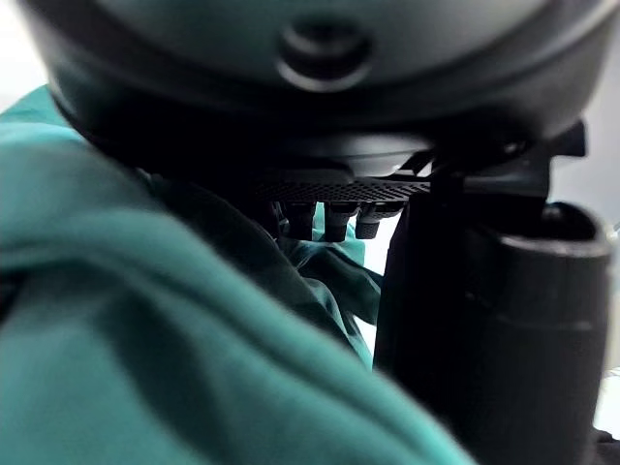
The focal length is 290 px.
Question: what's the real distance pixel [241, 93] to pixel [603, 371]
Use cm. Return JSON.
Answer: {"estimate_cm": 7.8}

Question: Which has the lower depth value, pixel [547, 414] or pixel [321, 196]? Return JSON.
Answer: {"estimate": "pixel [547, 414]"}

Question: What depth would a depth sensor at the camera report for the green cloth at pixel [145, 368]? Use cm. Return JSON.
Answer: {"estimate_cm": 4.5}

